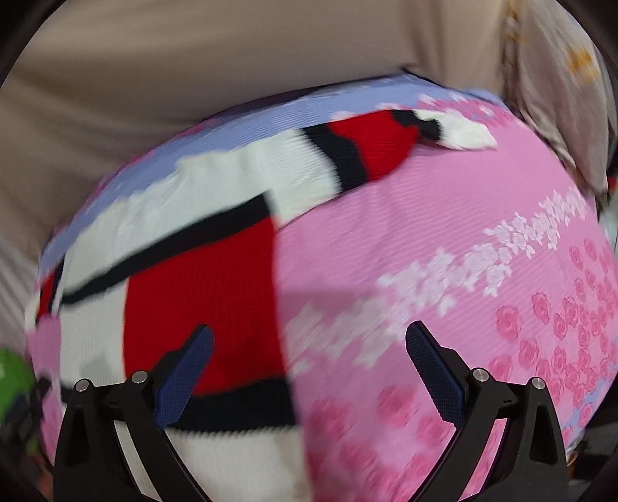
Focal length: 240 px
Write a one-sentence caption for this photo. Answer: A cream, red and black sweater lies spread out on a pink floral sheet in front of a robot gripper.
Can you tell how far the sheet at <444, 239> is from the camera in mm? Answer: The sheet at <444, 239> sits about 209 mm away.
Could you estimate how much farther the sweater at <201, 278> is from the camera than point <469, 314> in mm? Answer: About 62 mm further away.
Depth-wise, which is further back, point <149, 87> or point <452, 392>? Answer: Point <149, 87> is farther.
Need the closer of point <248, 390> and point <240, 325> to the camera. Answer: Point <248, 390> sits closer.
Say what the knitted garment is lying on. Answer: A pink floral sheet
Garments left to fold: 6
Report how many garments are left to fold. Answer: 6 garments
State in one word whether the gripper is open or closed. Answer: Open
